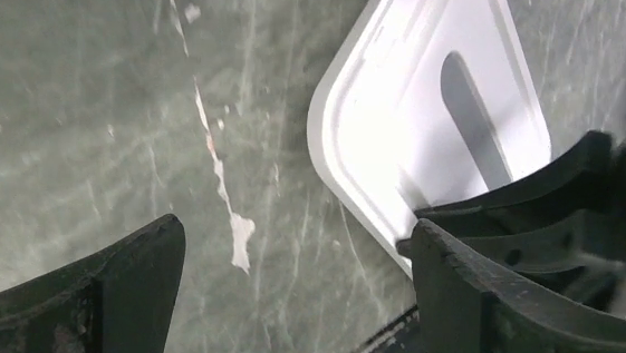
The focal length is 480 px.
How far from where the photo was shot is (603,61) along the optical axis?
54.9cm

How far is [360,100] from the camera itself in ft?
0.903

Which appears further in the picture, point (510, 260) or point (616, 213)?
point (510, 260)

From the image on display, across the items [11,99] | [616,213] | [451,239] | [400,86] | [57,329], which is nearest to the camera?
[57,329]

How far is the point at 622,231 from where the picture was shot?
178mm

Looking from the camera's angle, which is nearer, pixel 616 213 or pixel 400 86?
pixel 616 213

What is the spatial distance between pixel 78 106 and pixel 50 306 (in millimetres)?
168

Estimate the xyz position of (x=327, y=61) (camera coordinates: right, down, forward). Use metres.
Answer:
(0.009, -0.073, 0.306)

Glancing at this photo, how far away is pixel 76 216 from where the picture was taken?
0.230 meters

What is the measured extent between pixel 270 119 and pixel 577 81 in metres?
0.392

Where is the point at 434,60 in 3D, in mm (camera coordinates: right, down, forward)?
(77, -73, 302)

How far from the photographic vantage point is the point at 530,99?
43.2 cm

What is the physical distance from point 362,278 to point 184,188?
15.8cm

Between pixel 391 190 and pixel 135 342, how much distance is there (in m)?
0.178

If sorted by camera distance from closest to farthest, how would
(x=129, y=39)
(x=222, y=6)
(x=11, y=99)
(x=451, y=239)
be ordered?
(x=451, y=239)
(x=11, y=99)
(x=129, y=39)
(x=222, y=6)

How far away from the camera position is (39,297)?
0.082 meters

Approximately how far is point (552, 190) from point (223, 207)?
6.71 inches

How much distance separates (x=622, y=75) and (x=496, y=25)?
1.021 feet

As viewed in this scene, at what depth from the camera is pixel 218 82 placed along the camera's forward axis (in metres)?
0.263

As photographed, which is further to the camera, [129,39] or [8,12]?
[129,39]

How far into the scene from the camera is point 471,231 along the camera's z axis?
10.01 inches

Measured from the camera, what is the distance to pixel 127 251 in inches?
4.27

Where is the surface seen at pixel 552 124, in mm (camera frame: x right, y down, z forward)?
(250, -55, 497)
